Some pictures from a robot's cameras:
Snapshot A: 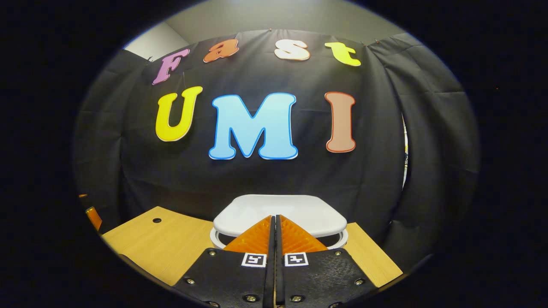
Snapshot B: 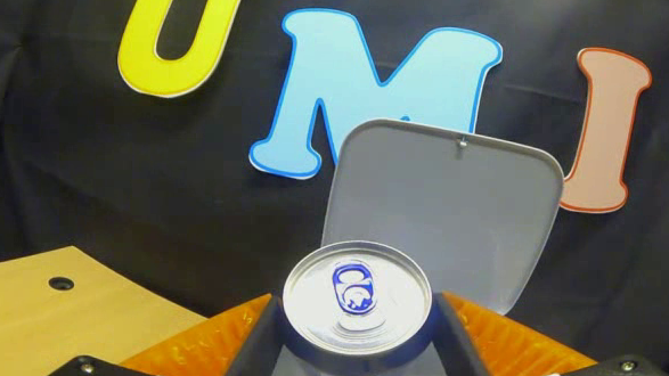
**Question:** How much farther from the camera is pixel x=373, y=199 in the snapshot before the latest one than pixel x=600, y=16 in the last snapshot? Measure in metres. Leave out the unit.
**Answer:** 0.099

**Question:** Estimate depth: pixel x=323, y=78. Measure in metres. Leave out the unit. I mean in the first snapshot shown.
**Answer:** 0.502

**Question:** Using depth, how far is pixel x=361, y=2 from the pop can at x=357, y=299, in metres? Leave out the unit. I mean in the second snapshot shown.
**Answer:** 0.523

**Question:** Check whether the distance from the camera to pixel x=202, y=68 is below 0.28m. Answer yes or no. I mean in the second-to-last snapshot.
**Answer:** no

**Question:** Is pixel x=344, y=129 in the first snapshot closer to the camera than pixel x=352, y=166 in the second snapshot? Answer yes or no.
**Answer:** no

